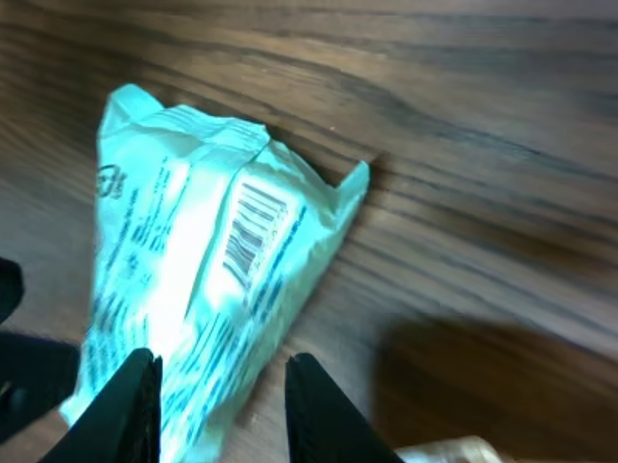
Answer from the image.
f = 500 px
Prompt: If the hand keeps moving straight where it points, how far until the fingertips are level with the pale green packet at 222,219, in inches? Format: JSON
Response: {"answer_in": 1.4}

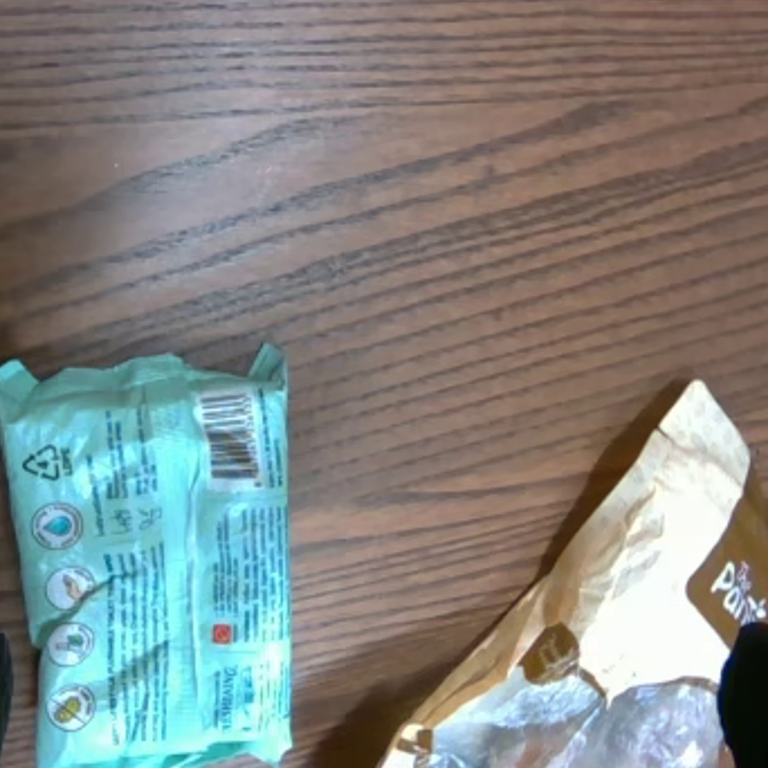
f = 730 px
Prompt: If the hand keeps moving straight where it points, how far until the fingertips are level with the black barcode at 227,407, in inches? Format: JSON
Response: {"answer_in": 4.3}

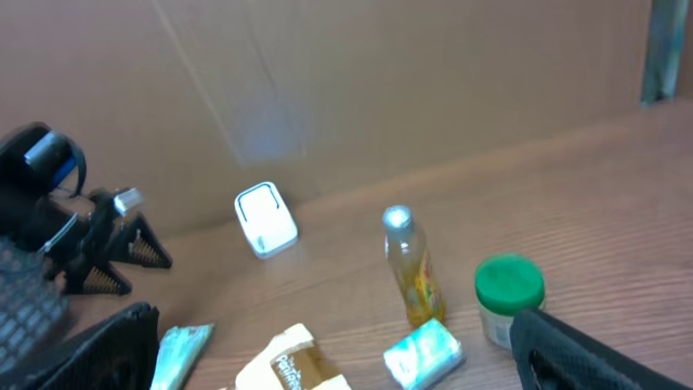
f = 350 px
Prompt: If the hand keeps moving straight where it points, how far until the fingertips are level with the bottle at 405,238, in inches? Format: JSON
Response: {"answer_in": 9.8}

